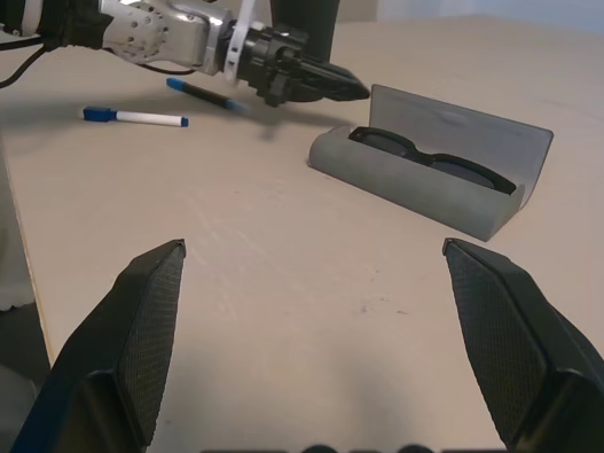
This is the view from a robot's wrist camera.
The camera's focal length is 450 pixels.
the spot at pixel (358, 273) or the spot at pixel (80, 309) nearer camera	spot at pixel (80, 309)
the spot at pixel (110, 252) distance from lens (cm)	27.5
foreground pick, the spot at pixel (559, 146) vs the spot at pixel (335, 143)	spot at pixel (335, 143)
the spot at pixel (272, 182) camera range (cm)	36.7
distance from camera to the spot at pixel (512, 25) (cm)	103.1
